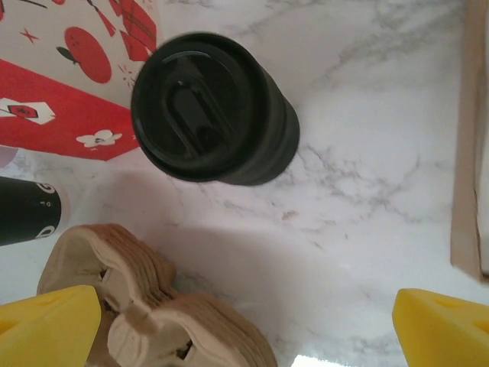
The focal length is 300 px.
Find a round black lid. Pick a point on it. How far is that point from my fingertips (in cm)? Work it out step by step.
Where the fingertips would meet: at (246, 302), depth ≈ 9.3 cm
Round black lid: at (201, 101), depth ≈ 16.6 cm
Forward = object depth - fingertip depth = 16.6 - 9.3 = 7.3 cm
Right of the fingertips ≈ -2.4 cm
Down from the fingertips ≈ -8.3 cm
Total distance = √(forward² + right² + down²) = √(7.3² + (-2.4)² + (-8.3)²) = 11.3 cm
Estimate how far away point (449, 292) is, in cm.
20.7
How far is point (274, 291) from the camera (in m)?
0.256
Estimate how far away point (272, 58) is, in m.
0.269
